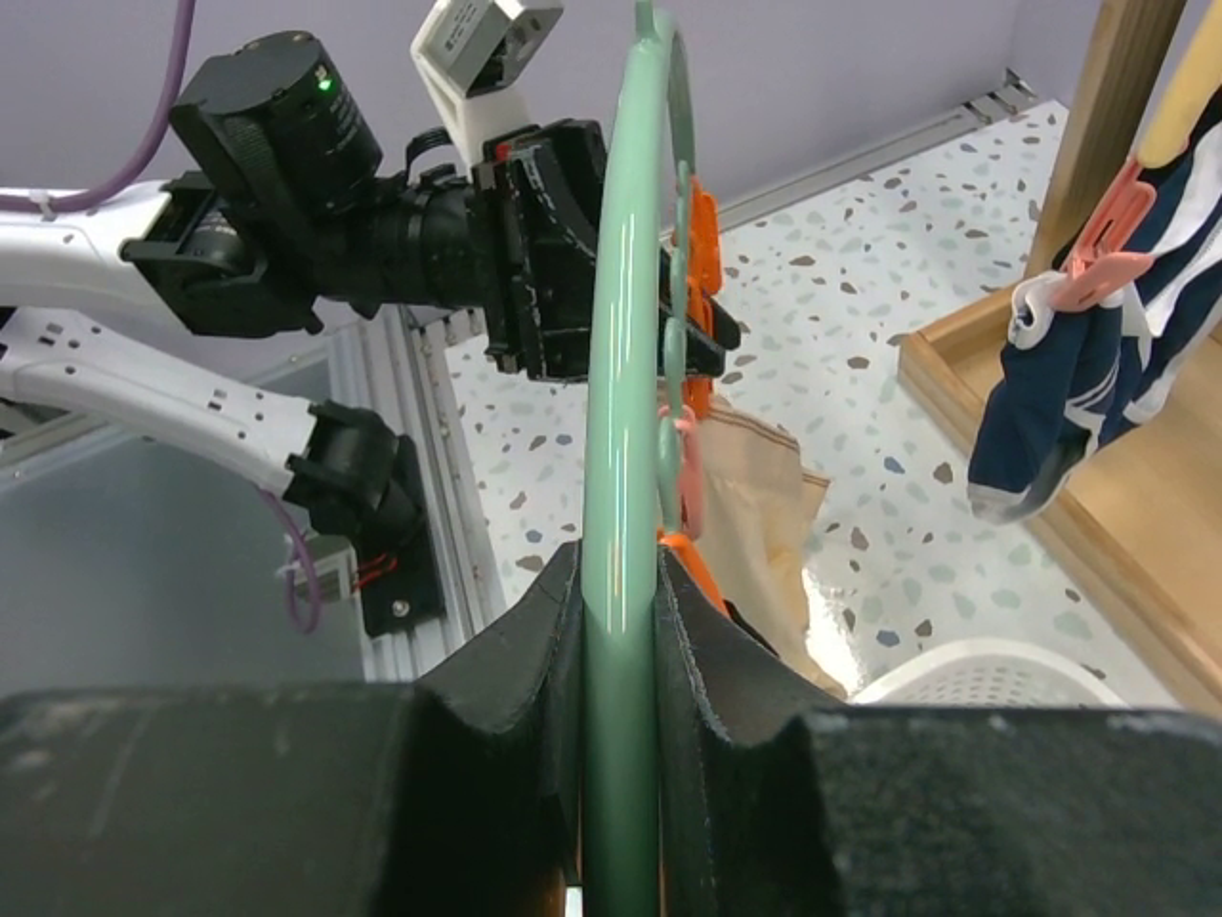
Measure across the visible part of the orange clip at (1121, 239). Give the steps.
Actual span ≈ 4.8 cm
Opposite edges: (1080, 310), (1151, 188)
Span in pixels = √((1151 - 1080)² + (310 - 188)²) = 141 px
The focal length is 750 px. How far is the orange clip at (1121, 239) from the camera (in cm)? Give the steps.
Depth = focal length · actual span / span in pixels = 750 · 4.8 / 141 = 25.5 cm
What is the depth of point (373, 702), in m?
0.03
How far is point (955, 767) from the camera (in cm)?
3.2
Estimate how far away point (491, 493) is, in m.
0.68
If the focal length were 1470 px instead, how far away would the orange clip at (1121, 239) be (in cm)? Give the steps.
Depth = focal length · actual span / span in pixels = 1470 · 4.8 / 141 = 50.0 cm
